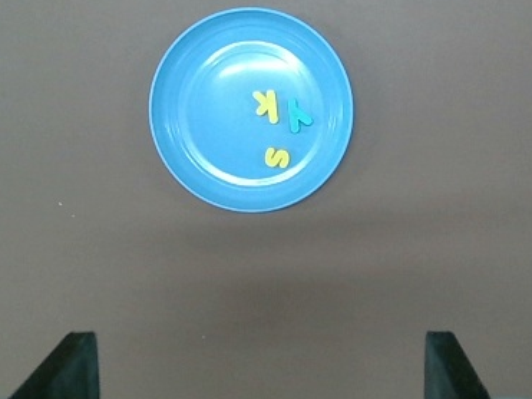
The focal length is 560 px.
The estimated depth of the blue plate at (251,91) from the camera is 55.0 centimeters.
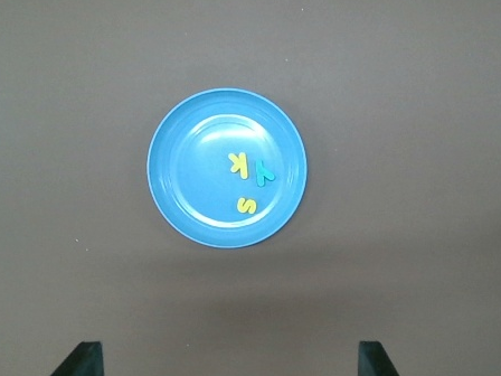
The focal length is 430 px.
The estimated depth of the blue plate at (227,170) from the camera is 55.1 centimeters.
